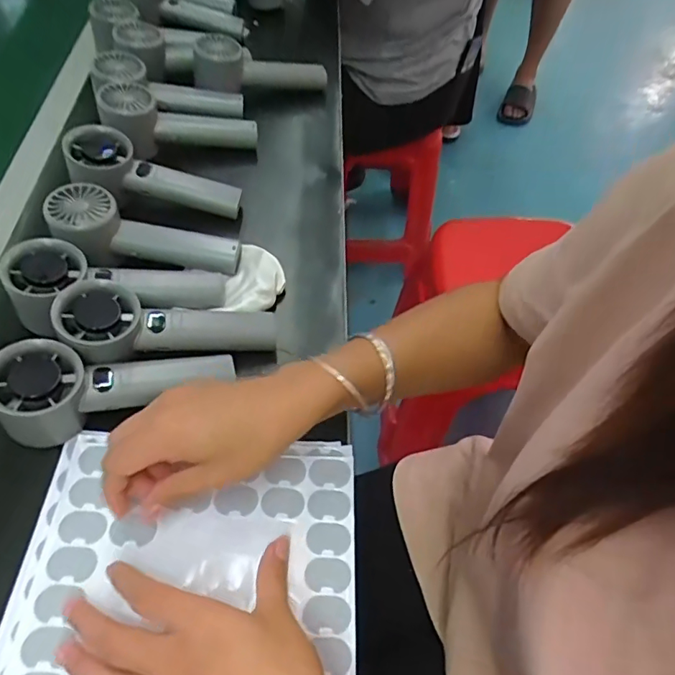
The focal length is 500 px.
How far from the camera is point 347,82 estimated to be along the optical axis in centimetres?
105.0

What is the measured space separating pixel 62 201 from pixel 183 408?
0.246 metres

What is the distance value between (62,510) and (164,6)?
2.174 feet

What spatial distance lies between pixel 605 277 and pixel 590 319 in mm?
24

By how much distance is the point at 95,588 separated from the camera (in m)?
0.305

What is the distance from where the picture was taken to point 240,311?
0.411m

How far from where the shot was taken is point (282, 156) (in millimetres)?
587

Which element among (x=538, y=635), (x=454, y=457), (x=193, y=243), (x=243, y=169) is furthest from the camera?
(x=243, y=169)

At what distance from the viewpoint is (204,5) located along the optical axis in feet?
2.389

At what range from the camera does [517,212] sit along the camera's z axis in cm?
246.1

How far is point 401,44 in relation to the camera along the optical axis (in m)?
0.905

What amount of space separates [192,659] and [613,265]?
0.288 metres

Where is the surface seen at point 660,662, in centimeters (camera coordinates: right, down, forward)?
(12.9, 12.9, 19.7)

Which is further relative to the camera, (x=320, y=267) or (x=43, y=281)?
(x=320, y=267)

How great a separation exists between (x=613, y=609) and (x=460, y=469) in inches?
10.74

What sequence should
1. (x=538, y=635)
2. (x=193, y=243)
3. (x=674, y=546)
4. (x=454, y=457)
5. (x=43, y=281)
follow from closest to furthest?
(x=674, y=546)
(x=538, y=635)
(x=43, y=281)
(x=193, y=243)
(x=454, y=457)

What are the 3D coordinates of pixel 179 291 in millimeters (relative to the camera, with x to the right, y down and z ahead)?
(-132, -38, 416)

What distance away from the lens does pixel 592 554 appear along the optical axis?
23.2cm

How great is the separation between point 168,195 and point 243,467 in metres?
0.301

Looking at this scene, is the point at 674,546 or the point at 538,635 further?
the point at 538,635

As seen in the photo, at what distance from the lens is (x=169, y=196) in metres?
0.478

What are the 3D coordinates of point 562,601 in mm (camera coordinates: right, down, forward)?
(110, 129, 242)

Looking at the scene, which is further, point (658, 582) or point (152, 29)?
point (152, 29)
